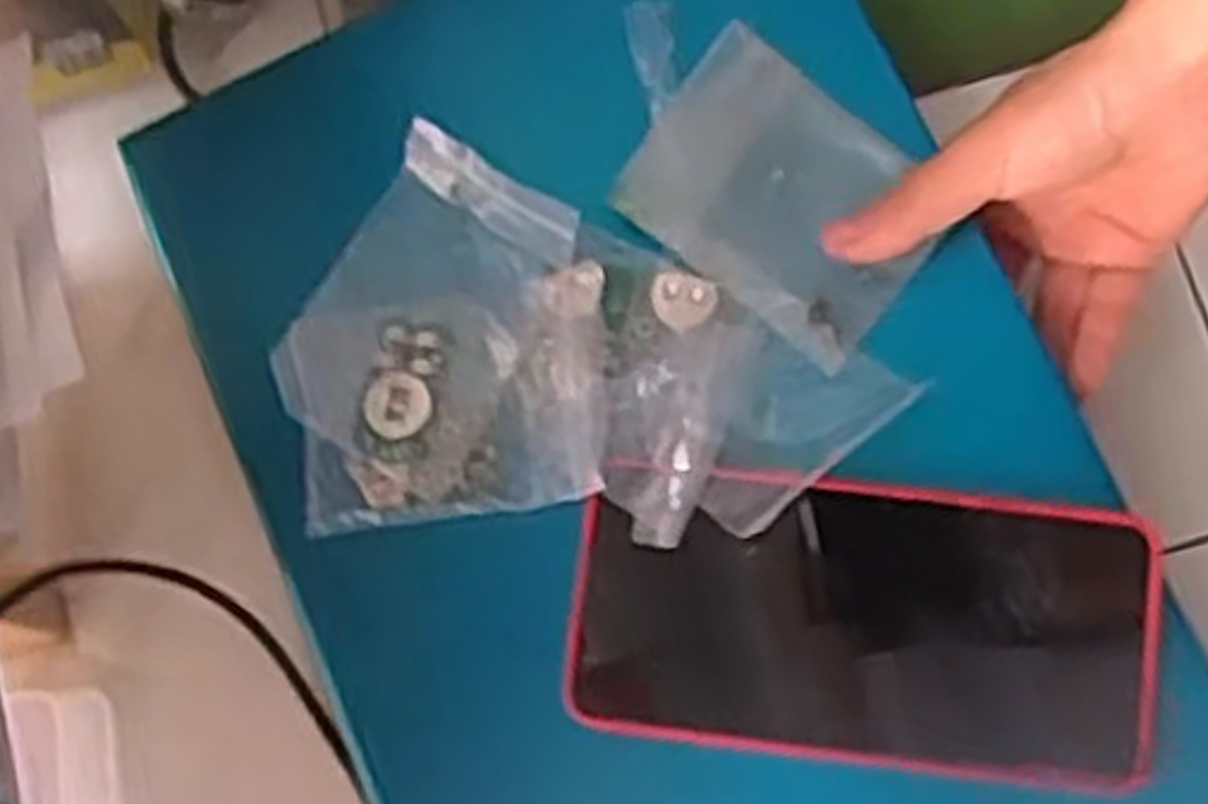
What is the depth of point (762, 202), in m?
0.473
